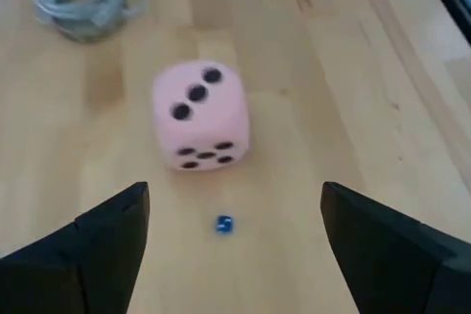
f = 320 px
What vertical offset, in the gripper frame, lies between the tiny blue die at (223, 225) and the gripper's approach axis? 4.9in down.
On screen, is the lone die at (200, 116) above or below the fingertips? Above.
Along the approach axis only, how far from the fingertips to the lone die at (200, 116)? 6.4in.
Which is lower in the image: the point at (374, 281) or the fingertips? The point at (374, 281).
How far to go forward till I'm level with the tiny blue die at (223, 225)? 6.3in.
